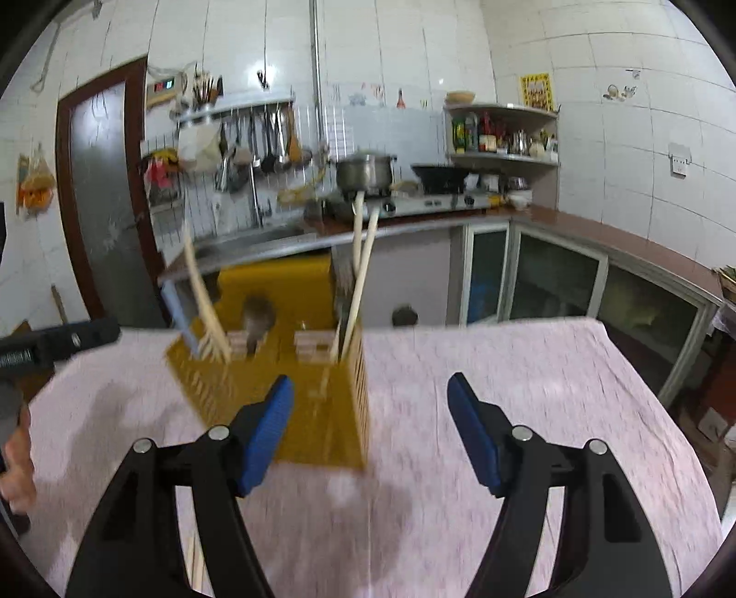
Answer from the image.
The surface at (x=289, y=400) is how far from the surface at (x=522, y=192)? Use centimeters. 187.4
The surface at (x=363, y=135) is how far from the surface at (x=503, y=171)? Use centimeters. 97.2
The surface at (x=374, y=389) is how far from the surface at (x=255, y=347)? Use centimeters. 14.5
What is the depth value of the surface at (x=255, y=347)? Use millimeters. 225
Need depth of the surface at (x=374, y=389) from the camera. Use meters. 0.309
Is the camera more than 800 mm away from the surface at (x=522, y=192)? Yes.
